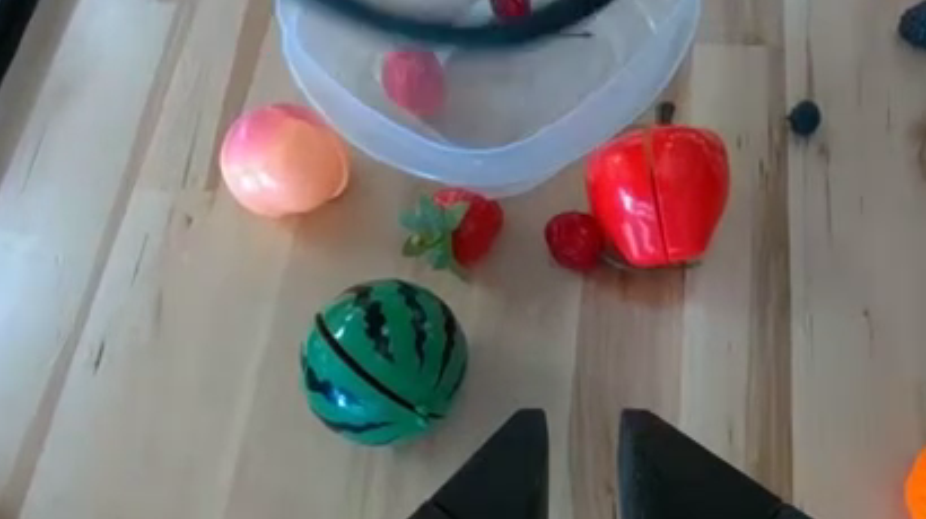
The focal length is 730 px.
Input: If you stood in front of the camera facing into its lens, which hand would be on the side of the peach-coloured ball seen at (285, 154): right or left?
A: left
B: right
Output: B
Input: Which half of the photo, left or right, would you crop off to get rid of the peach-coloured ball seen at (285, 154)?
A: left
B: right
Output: A
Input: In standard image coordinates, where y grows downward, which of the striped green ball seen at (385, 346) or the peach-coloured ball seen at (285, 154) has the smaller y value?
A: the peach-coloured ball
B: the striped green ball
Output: A
